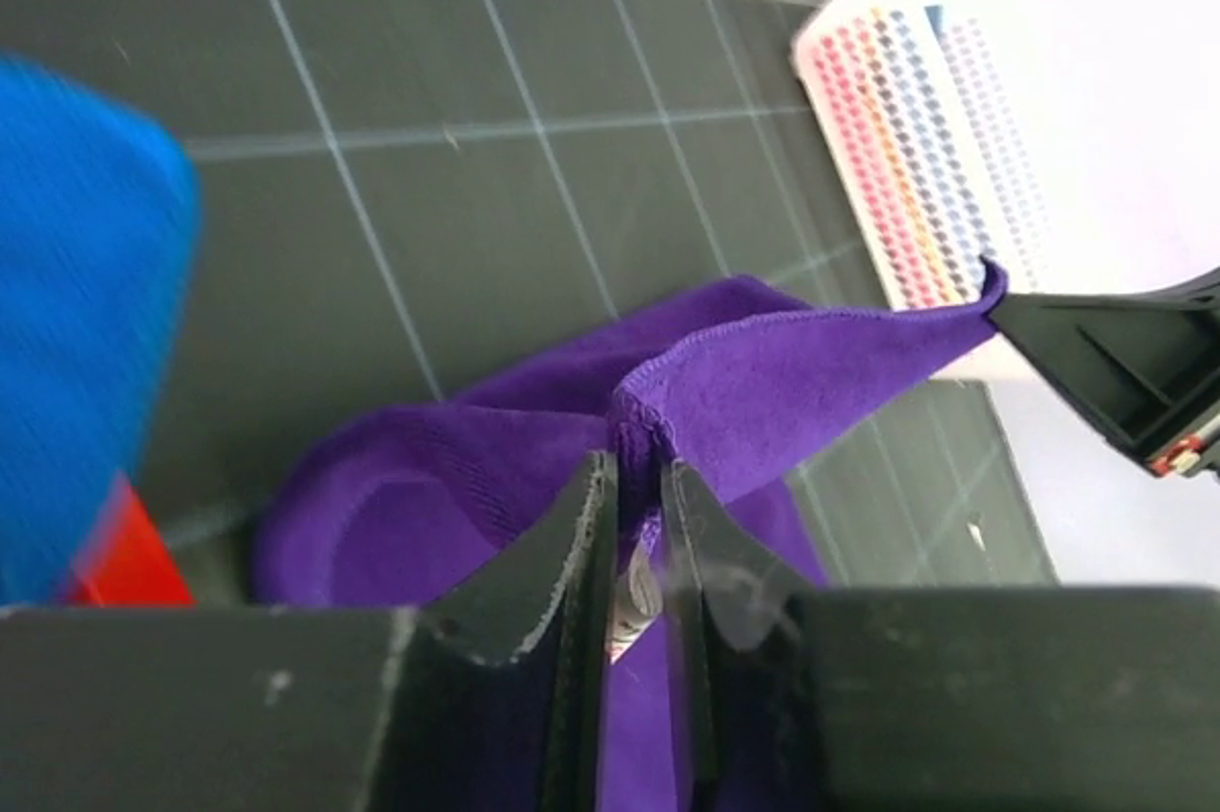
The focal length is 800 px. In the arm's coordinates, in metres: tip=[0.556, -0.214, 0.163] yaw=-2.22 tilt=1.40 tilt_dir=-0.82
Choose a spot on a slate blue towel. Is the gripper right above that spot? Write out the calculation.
Slate blue towel: pixel (96, 186)
Spot straight below the gripper: (636, 473)
Error right in the image ≈ -0.089 m
Error up in the image ≈ 0.046 m
Image right, in the arm's axes = (cos(yaw), sin(yaw)) = (cos(-2.22), sin(-2.22)) = (-0.605, -0.797)
Image up, in the arm's axes = (-sin(yaw), cos(yaw)) = (0.797, -0.605)
Move = error right × image right + error up × image up = -0.089 × (-0.605, -0.797) + 0.046 × (0.797, -0.605) = (0.091, 0.043) m
Goal = tip + move = (0.556, -0.214) + (0.091, 0.043) = (0.647, -0.171) m
Length of the move = √(0.091² + 0.043²) = 0.101 m
Lined up (within 0.02 m)? 0.101 ≥ 0.02, so no
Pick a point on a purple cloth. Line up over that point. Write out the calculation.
Purple cloth: pixel (731, 380)
Spot straight below the gripper: (636, 473)
Error right in the image ≈ 0.045 m
Error up in the image ≈ 0.039 m
Image right, in the arm's axes = (cos(yaw), sin(yaw)) = (cos(-2.22), sin(-2.22)) = (-0.605, -0.797)
Image up, in the arm's axes = (-sin(yaw), cos(yaw)) = (0.797, -0.605)
Move = error right × image right + error up × image up = 0.045 × (-0.605, -0.797) + 0.039 × (0.797, -0.605) = (0.004, -0.059) m
Goal = tip + move = (0.556, -0.214) + (0.004, -0.059) = (0.560, -0.273) m
Length of the move = √(0.004² + (-0.059)²) = 0.059 m
Lined up to begin with (within 0.02 m)? 0.059 ≥ 0.02, so no
